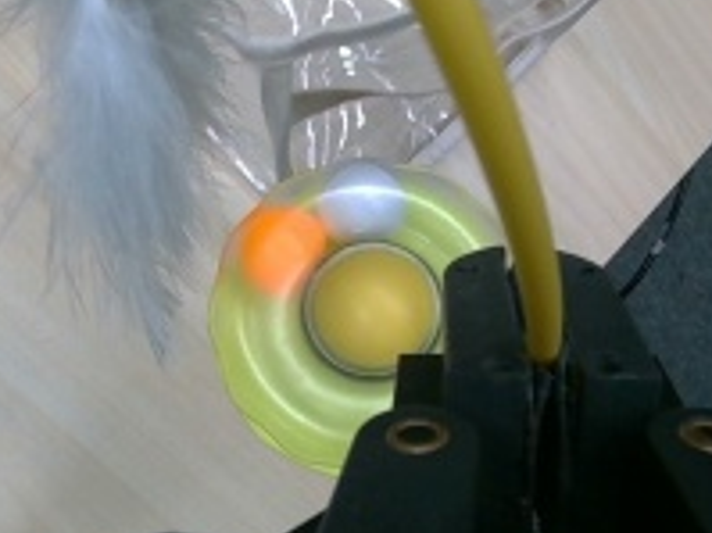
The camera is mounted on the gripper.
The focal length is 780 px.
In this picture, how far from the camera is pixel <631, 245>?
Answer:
118.1 centimeters.
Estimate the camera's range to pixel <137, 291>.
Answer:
41.7 centimeters.
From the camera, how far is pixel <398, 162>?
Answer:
44.8 centimeters.
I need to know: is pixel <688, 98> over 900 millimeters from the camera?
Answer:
No.
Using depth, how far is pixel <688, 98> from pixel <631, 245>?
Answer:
72.4 centimeters.
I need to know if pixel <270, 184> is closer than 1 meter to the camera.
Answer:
Yes.
